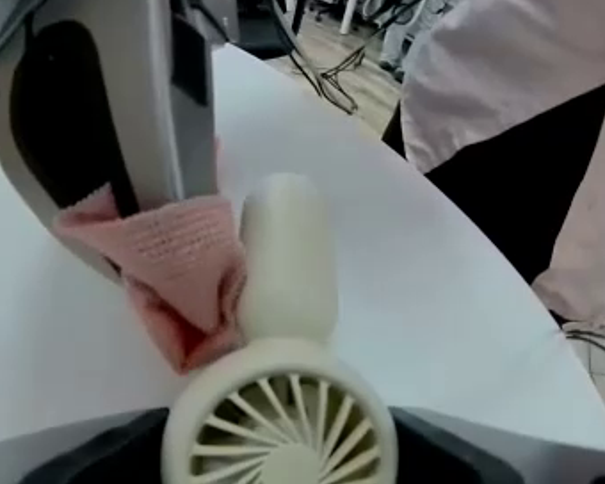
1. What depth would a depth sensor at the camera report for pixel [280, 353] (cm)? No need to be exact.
8cm
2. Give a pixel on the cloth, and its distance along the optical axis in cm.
[171, 266], 7cm
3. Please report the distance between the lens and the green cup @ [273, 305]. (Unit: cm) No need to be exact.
not in the image
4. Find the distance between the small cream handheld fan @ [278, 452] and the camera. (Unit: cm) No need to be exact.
7cm
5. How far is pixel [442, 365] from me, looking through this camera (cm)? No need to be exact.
12cm
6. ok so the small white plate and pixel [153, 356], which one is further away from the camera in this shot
no small white plate visible
